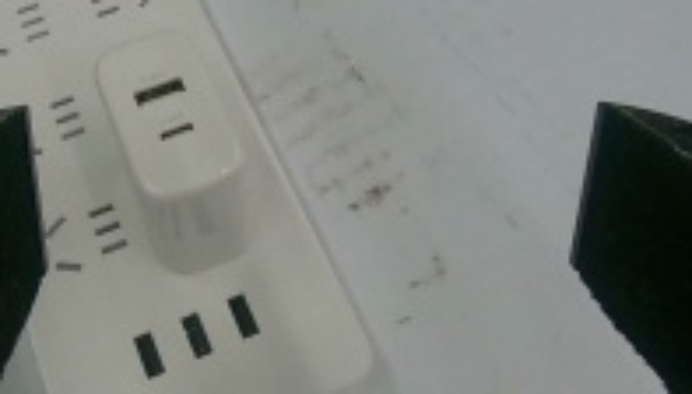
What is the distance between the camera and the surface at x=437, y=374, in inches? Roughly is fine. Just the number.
9
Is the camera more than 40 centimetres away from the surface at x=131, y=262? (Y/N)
N
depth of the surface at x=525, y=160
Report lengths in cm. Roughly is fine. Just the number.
28
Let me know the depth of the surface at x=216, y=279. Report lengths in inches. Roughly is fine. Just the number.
8
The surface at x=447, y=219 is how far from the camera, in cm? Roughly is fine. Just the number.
26
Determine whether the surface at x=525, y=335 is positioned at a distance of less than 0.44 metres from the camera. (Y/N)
Y
